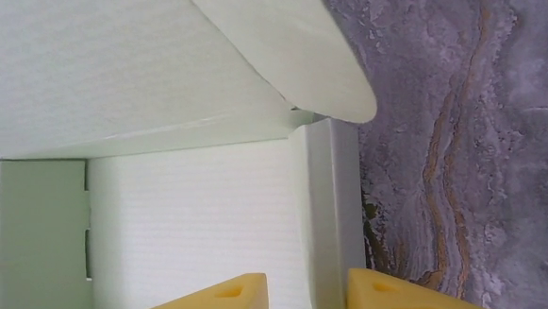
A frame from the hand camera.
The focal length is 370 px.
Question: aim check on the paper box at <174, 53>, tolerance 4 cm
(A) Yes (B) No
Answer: B

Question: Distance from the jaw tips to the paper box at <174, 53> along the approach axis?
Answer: 0.013 m

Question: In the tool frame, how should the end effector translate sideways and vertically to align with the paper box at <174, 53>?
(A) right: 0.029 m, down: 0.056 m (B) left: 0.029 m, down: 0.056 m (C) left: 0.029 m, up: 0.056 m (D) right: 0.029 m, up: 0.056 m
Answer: C

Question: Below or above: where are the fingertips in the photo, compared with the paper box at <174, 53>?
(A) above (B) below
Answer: B

